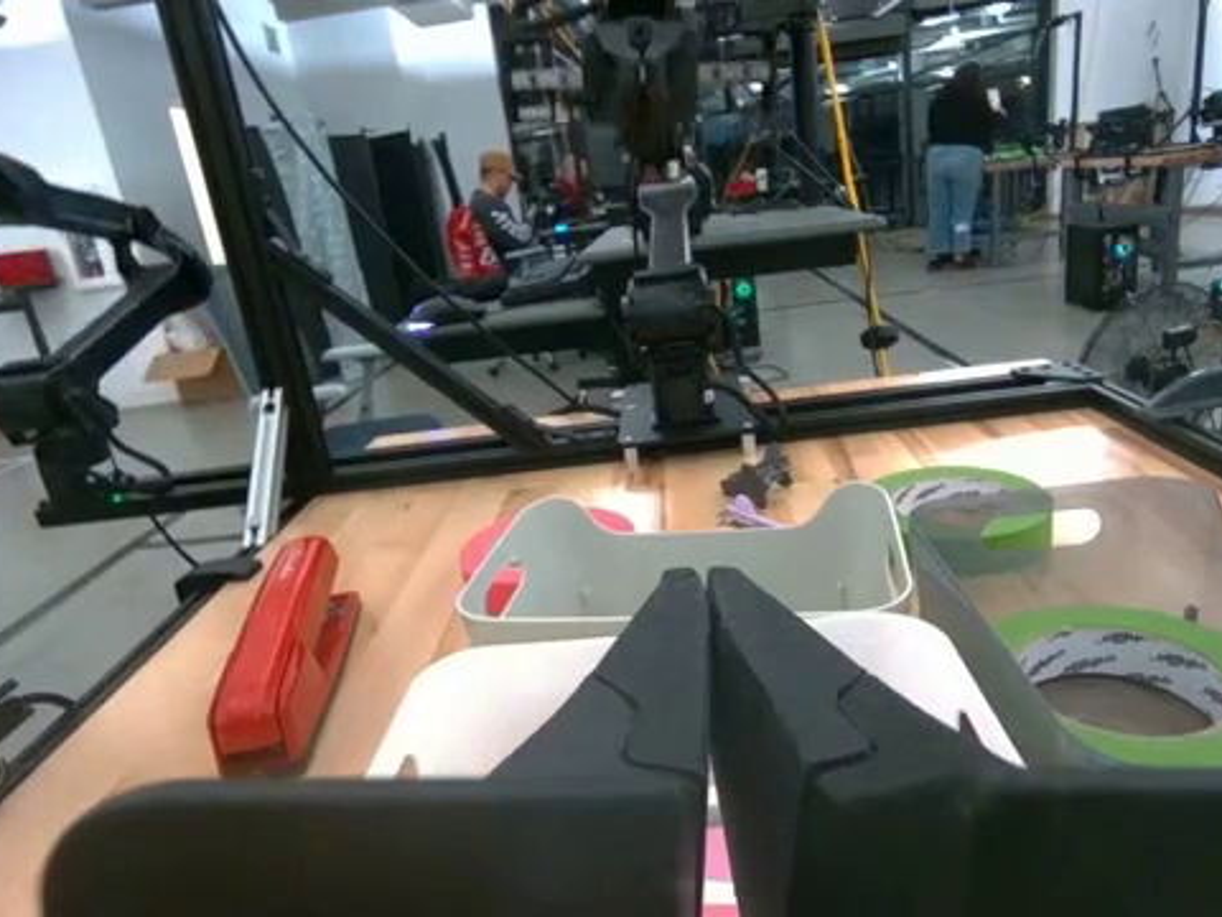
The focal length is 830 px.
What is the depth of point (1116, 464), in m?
0.610
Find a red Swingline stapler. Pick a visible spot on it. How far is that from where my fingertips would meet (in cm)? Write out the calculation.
Where the fingertips would meet: pixel (710, 604), depth ≈ 10.9 cm
Red Swingline stapler: pixel (273, 689), depth ≈ 39.1 cm
Forward = object depth - fingertip depth = 39.1 - 10.9 = 28.2 cm
Right of the fingertips ≈ -18.0 cm
Down from the fingertips ≈ 8.9 cm
Total distance = √(forward² + right² + down²) = √(28.2² + (-18.0)² + 8.9²) = 34.6 cm
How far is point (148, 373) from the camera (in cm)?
464.9
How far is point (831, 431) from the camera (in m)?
0.759
